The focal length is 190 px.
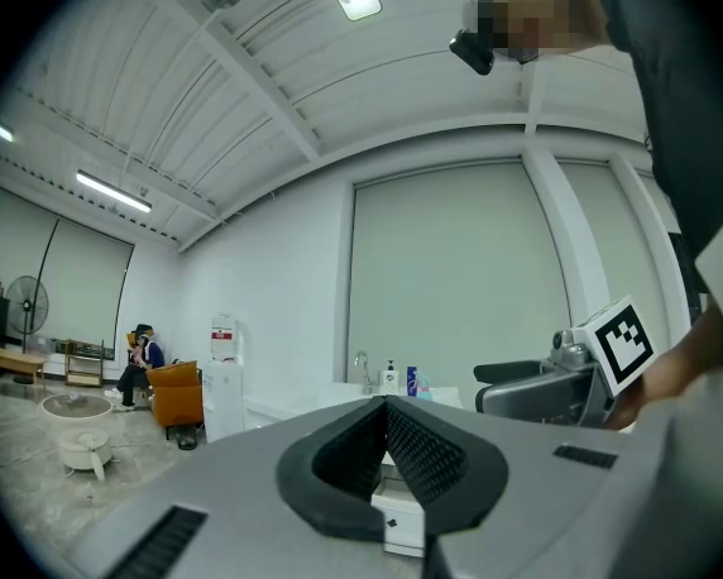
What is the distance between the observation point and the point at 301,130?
128.9 cm

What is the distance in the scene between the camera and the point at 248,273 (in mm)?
1822

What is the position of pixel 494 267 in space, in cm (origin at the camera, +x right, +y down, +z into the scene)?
(84.8, -14.9, 104.6)

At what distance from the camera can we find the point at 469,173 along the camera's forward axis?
1.272 meters

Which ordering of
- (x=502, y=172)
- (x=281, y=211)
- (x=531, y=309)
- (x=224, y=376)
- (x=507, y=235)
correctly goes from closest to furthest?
(x=531, y=309) < (x=507, y=235) < (x=502, y=172) < (x=224, y=376) < (x=281, y=211)

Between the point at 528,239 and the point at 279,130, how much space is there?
2194mm

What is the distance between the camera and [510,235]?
1.042 meters

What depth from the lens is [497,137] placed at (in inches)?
41.36

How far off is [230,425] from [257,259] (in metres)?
1.554

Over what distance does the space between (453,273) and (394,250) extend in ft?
1.488

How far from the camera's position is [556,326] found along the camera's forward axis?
79.3 cm

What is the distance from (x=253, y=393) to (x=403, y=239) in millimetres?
1782

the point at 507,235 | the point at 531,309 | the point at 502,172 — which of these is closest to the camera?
the point at 531,309

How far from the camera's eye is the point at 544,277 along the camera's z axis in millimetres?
890

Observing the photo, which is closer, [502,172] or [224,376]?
[502,172]

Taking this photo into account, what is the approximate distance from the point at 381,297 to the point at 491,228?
92.0 cm

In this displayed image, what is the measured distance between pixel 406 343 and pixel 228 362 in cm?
153.5

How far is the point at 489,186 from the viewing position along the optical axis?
1176mm

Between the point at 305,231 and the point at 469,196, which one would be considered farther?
the point at 305,231

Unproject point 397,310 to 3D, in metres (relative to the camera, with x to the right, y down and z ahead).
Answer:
(0.242, 0.141, 1.259)

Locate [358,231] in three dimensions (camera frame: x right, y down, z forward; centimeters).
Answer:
(-3.0, -48.4, 157.1)

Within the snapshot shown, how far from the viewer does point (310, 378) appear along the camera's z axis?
121.7cm

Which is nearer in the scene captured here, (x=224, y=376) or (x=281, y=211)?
(x=224, y=376)
